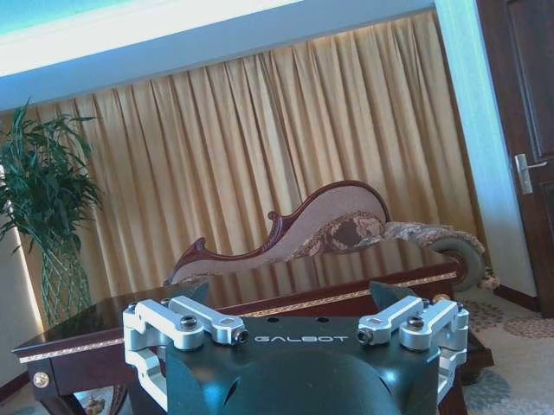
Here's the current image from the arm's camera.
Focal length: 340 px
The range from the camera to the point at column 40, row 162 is 2.32 m.
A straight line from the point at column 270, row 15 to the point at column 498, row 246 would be 2.26 m long.
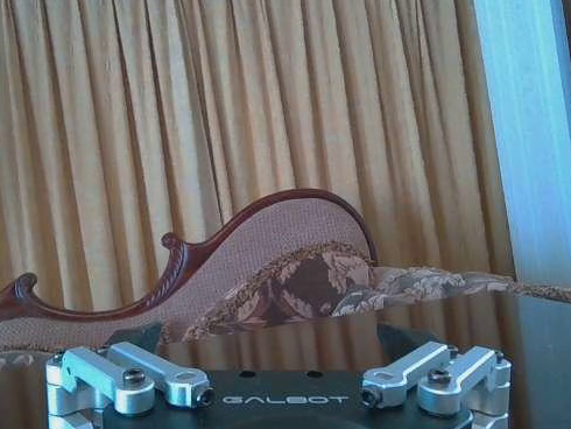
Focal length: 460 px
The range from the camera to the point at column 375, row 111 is 2.54 m.
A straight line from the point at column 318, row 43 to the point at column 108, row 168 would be 1.30 m long.
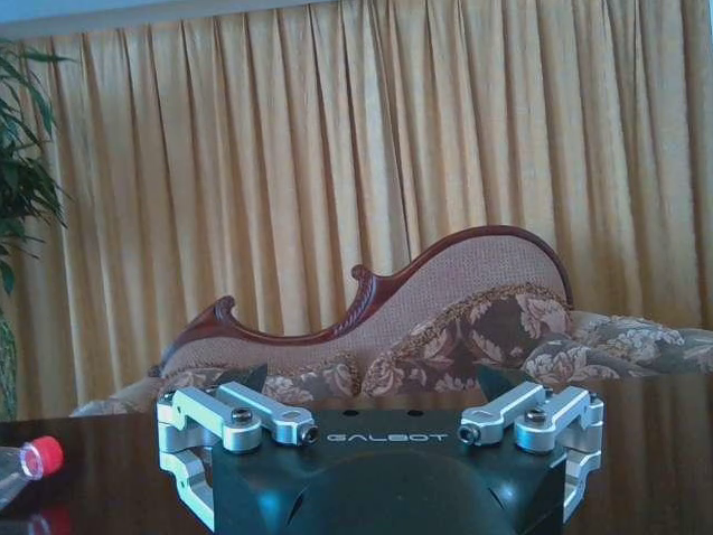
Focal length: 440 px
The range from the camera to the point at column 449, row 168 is 2.30 m.
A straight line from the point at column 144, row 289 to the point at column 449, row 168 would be 1.75 m long.
